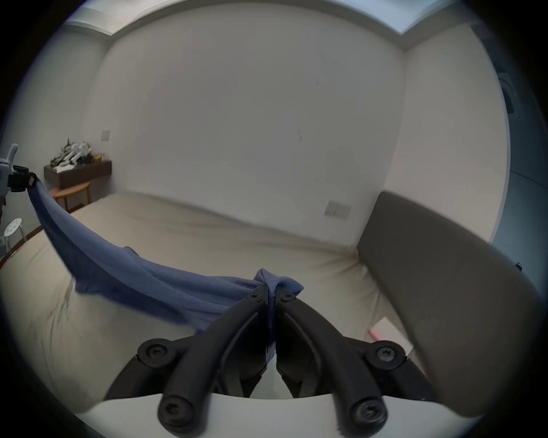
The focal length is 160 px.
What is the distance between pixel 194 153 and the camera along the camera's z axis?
93.6cm

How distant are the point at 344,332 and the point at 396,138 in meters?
1.215

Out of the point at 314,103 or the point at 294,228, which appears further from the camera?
the point at 294,228

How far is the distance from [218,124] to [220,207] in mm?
556

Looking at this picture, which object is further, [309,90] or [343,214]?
[343,214]

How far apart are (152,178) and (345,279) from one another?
4.852 feet

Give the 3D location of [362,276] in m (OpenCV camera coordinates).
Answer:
(0.516, 0.331, 0.814)

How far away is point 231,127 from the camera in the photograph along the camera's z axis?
88.0 cm

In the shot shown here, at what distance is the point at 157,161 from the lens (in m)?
0.950

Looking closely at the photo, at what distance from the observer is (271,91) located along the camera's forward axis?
2.598ft

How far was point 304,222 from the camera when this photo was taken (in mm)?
1090

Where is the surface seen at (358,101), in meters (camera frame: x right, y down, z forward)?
(0.552, -0.773, 0.777)

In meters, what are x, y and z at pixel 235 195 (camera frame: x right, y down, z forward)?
(-0.253, -0.155, 1.037)

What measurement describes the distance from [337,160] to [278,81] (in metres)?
0.636

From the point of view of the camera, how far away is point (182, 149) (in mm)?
925

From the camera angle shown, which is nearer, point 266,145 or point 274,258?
point 274,258

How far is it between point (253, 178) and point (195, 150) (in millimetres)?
440

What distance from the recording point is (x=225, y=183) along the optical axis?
1011 millimetres

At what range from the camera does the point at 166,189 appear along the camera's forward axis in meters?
1.028

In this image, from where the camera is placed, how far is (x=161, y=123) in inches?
33.36

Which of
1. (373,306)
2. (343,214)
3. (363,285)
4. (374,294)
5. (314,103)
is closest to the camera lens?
(373,306)

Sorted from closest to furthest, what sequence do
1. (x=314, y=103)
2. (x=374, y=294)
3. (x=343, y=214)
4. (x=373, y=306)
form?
(x=373, y=306) < (x=374, y=294) < (x=314, y=103) < (x=343, y=214)

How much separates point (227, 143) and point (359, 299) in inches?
44.59
